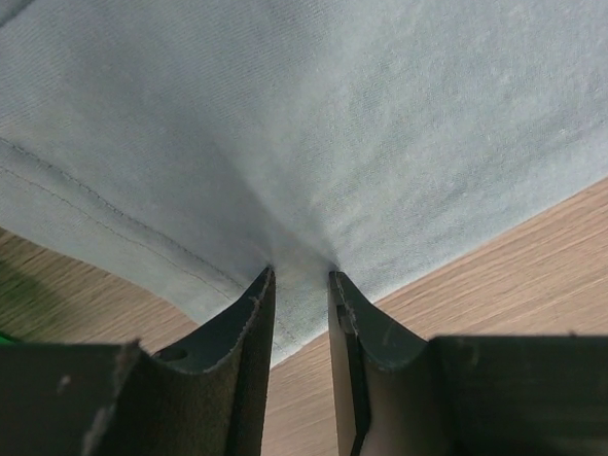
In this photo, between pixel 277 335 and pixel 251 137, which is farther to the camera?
pixel 277 335

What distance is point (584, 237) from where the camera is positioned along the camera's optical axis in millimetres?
160

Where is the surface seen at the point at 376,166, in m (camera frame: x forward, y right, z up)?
(0.122, 0.022, 0.019)

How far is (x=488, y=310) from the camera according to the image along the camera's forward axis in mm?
185

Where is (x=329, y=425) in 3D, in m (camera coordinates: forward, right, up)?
(0.242, 0.016, -0.119)

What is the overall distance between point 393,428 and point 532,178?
0.361ft

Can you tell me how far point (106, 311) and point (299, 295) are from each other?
2.89 inches

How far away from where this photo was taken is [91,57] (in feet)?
0.305

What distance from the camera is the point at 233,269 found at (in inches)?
5.69

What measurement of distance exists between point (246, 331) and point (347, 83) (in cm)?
6.7

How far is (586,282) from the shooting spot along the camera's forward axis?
0.181 m

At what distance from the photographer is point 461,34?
0.327 ft

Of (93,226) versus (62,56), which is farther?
(93,226)

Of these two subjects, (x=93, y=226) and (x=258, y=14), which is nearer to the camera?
(x=258, y=14)

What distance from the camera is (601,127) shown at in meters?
0.122

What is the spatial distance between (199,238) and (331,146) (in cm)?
5.3

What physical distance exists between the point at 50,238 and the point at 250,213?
0.202 ft

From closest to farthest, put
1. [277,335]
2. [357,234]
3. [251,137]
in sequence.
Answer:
[251,137] → [357,234] → [277,335]

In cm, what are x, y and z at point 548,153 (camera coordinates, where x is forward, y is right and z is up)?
(12.6, 7.8, 2.4)

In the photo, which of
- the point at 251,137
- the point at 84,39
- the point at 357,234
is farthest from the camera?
the point at 357,234

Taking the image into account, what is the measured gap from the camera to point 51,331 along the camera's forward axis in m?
0.157

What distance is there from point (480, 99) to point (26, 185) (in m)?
0.129

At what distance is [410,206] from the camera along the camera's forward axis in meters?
0.133
